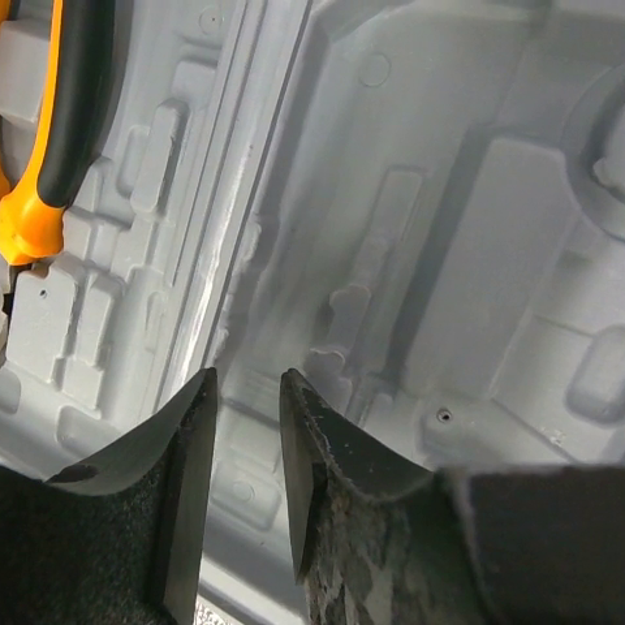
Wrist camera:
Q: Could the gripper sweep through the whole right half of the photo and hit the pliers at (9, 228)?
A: no
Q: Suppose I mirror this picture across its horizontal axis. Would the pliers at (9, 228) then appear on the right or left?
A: left
